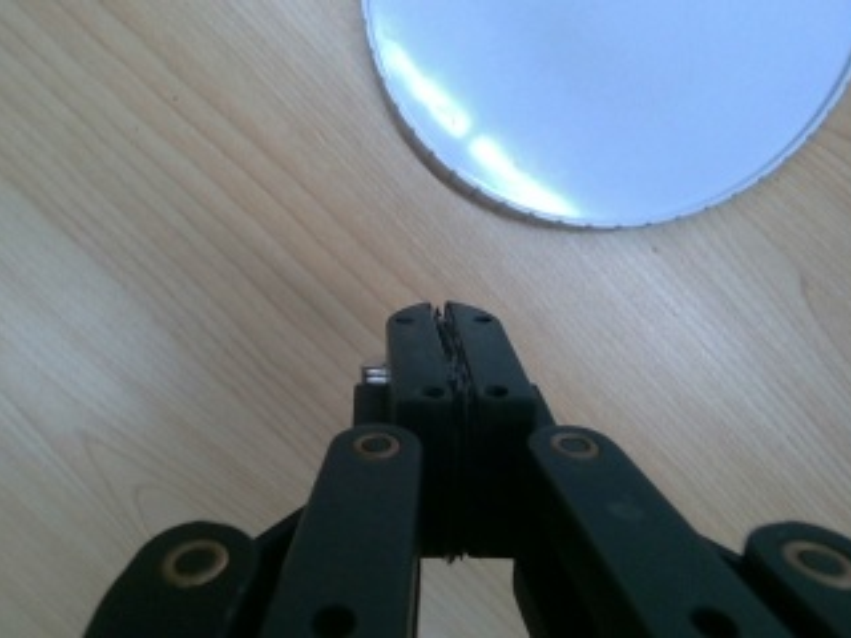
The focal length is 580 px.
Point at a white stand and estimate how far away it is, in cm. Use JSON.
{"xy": [626, 107], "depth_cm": 19.5}
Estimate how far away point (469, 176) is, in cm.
19.9
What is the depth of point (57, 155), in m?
0.22
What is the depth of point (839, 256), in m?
0.21
